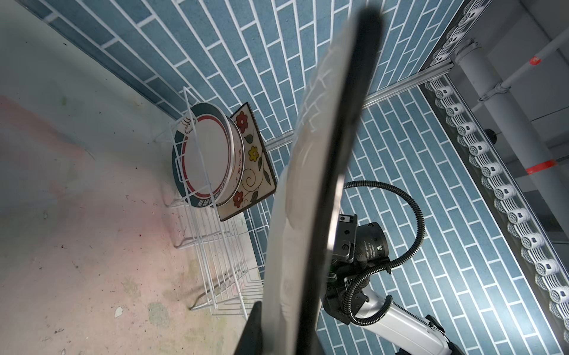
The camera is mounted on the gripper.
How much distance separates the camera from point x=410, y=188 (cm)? approx. 74.1 cm
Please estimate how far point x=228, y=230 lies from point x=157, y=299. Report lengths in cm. approx. 30.4 cm
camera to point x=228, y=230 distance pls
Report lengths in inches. approx. 24.0 in
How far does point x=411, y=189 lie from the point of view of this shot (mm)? approx. 739 mm
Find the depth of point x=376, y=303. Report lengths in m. approx. 0.335 m
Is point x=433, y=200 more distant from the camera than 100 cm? nope
